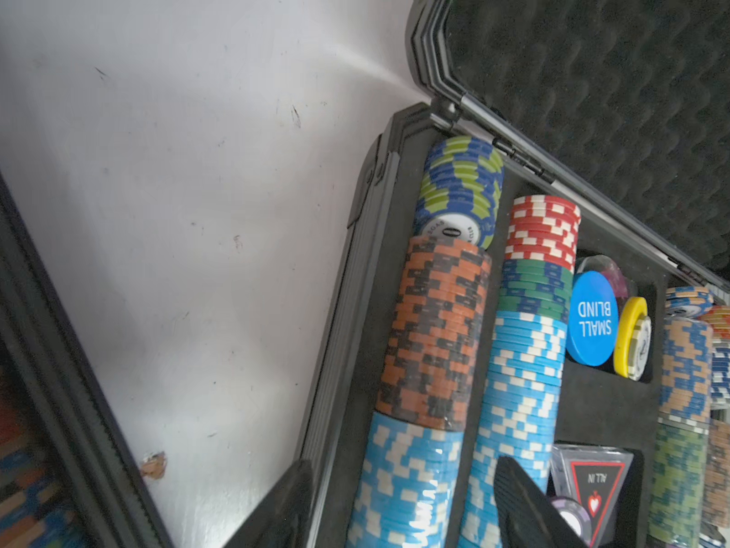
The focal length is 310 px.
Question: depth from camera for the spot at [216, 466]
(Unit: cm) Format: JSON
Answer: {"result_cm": 13.7}

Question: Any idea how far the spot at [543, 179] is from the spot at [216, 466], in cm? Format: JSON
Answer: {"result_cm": 20.4}

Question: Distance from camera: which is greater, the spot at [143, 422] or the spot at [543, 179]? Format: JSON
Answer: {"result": "spot at [543, 179]"}

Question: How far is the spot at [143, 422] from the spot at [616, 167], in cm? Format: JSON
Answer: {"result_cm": 27.4}

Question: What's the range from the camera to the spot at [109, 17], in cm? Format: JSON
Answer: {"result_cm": 13.3}

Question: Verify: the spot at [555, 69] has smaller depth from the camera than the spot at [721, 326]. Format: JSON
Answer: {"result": true}

